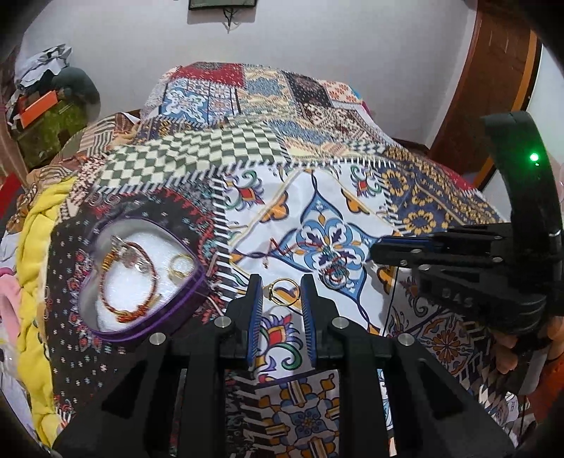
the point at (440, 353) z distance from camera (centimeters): 12.7
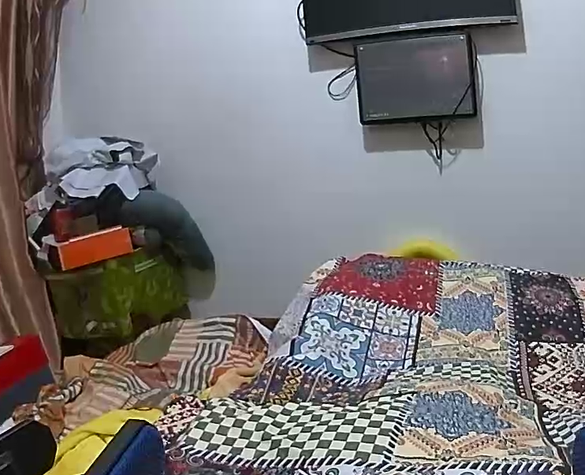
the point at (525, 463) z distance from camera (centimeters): 37.9
